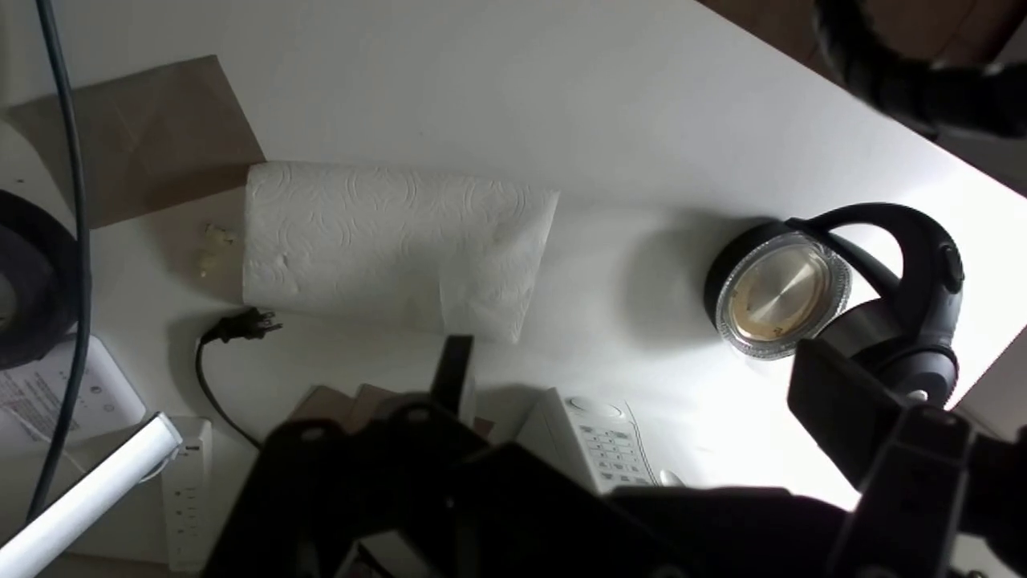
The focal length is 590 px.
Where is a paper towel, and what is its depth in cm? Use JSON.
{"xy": [385, 241], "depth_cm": 54.1}
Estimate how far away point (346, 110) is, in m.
0.50
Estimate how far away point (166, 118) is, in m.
0.48
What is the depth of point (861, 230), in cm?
64.9
